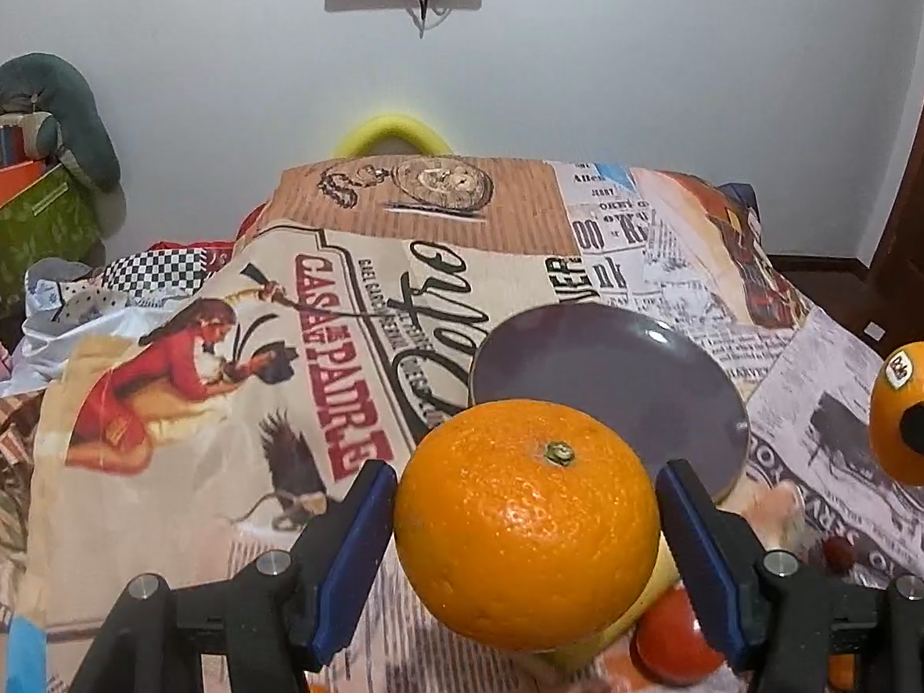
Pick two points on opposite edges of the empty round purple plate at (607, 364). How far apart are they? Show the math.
Physical size ≈ 19.5 cm
Edges: (493, 330), (747, 440)
Apparent size = √((747 − 493)² + (440 − 330)²) = 277 px
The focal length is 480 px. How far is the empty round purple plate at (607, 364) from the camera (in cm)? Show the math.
Depth = focal length × physical size / apparent size = 480 × 19.5 / 277 = 33.8 cm
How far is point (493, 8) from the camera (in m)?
1.045
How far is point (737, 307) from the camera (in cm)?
46.3
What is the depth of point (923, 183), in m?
1.459
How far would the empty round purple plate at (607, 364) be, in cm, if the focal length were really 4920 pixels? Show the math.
Depth = focal length × physical size / apparent size = 4920 × 19.5 / 277 = 346.4 cm
